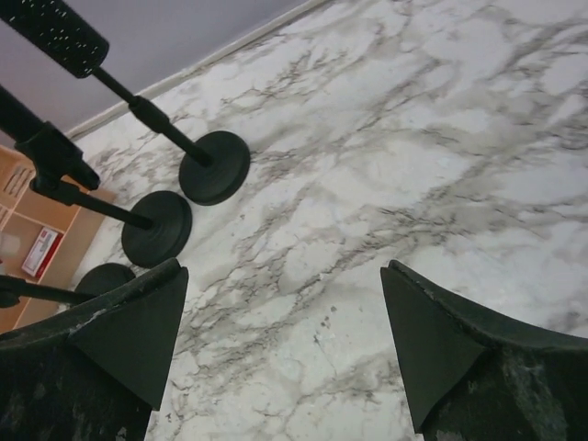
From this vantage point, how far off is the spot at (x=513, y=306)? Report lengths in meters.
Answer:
0.312 meters.
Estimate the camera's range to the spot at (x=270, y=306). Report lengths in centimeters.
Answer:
40.0 centimeters.
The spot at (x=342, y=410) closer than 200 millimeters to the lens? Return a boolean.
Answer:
False
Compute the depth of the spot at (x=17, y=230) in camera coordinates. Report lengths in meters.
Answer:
0.512 meters.
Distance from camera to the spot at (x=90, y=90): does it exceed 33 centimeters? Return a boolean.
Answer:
True
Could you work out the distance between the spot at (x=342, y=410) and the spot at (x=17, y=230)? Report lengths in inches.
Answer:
19.9 inches.
